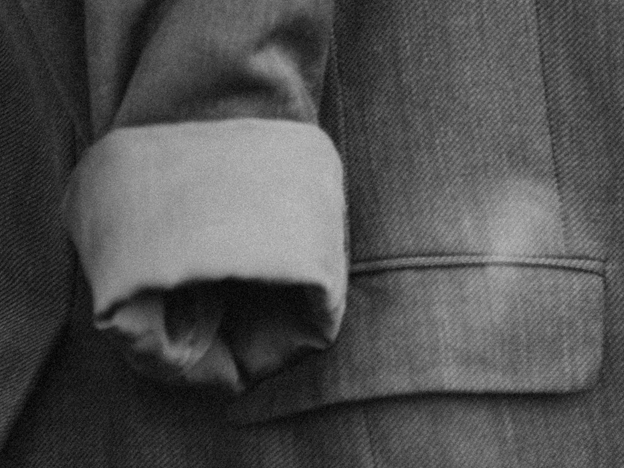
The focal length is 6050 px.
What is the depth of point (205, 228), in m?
2.124
